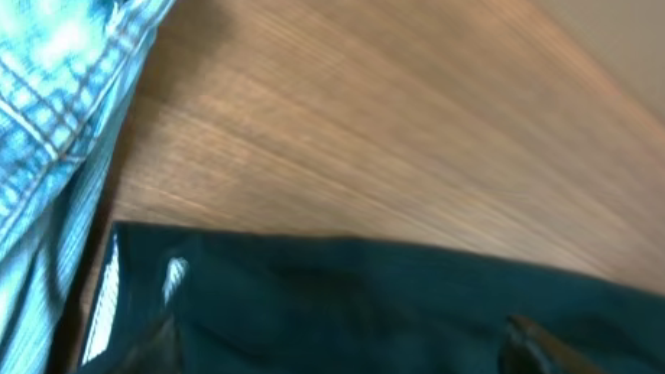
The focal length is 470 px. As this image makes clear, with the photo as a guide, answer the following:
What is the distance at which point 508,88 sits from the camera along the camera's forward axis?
0.283 meters

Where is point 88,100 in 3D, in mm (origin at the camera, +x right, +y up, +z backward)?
(-72, 26, -138)

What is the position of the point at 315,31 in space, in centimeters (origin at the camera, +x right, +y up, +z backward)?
(-0.8, 7.6, -22.6)

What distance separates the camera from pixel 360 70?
0.236m

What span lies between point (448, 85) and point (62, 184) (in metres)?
0.196

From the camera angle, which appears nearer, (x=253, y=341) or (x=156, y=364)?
(x=156, y=364)

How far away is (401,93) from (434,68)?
0.029 meters

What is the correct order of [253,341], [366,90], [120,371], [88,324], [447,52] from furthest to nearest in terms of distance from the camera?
[447,52] > [366,90] > [253,341] > [88,324] > [120,371]

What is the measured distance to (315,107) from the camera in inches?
8.76

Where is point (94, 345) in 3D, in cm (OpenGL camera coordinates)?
(-8.7, -5.8, -17.4)

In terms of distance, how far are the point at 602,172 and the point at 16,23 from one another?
33.6 centimetres

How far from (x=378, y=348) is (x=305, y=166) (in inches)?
3.72

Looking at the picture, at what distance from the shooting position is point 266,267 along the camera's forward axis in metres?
0.206

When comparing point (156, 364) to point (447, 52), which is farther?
point (447, 52)

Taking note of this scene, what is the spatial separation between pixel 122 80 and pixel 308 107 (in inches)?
3.65

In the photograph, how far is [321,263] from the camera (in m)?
0.218

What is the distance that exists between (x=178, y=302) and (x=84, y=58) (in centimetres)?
10.0

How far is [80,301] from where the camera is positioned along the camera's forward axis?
0.173m

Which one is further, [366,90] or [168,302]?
[366,90]

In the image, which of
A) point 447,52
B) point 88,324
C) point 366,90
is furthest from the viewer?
point 447,52

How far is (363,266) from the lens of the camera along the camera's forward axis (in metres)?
0.228

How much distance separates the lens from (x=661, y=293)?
34.1 centimetres

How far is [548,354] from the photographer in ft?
0.255
